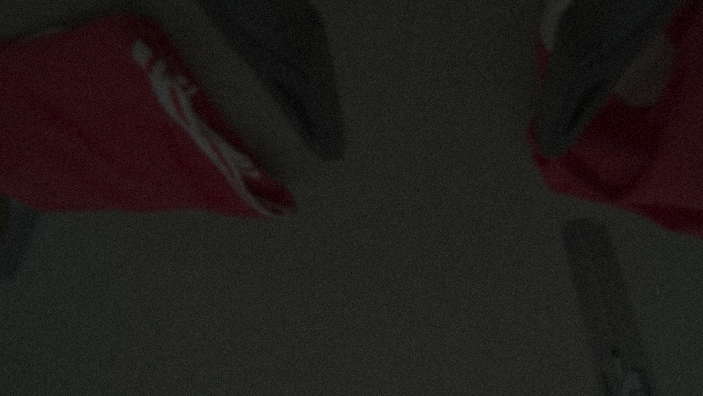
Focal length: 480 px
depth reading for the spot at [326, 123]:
98 millimetres
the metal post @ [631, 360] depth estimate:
623 millimetres
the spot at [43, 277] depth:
939 millimetres
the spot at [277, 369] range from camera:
753 millimetres
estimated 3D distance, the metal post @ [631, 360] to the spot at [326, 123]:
701 millimetres
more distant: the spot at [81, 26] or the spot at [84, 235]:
The spot at [84, 235]
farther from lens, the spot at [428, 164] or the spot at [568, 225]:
The spot at [568, 225]
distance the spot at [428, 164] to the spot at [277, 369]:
508 millimetres
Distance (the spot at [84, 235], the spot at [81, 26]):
776 millimetres
